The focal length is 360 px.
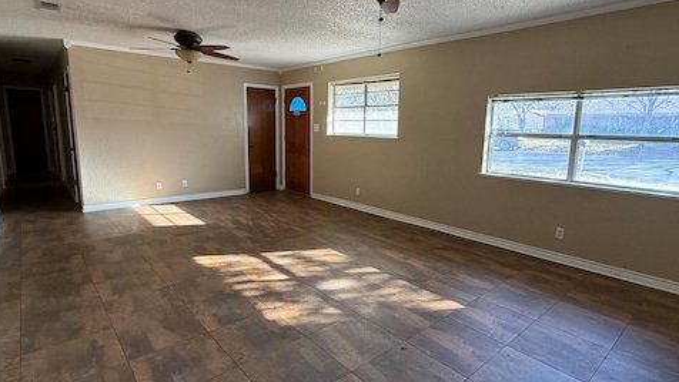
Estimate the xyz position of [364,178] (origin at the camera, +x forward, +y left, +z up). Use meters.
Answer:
(5.88, -0.43, 0.21)

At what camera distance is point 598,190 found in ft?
11.0

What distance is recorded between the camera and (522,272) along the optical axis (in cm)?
342

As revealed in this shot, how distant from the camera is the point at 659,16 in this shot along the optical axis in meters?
2.84

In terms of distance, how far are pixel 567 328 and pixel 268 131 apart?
6242 mm

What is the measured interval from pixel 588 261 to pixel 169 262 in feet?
13.8

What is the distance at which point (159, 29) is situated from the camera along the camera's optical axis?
14.2 ft

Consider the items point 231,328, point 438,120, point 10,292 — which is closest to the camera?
point 231,328

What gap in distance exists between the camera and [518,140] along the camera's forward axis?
3.96 m

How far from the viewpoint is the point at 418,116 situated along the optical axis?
15.9 ft

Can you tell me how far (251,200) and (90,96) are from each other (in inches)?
113

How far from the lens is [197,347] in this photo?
91.8 inches

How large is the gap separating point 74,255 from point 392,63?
178 inches

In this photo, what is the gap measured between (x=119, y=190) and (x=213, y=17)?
3.51 m

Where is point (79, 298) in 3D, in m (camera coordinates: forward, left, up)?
(2.95, 2.04, -0.84)

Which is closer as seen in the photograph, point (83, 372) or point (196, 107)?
point (83, 372)

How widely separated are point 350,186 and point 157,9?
3689mm

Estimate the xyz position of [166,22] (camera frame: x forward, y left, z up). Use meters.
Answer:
(4.04, 1.91, 1.89)

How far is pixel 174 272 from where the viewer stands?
3.43 metres

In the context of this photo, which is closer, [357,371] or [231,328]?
[357,371]

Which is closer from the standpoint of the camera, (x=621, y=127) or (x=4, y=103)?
(x=621, y=127)

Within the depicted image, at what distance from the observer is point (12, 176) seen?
8992 millimetres

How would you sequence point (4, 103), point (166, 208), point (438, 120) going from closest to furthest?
1. point (438, 120)
2. point (166, 208)
3. point (4, 103)
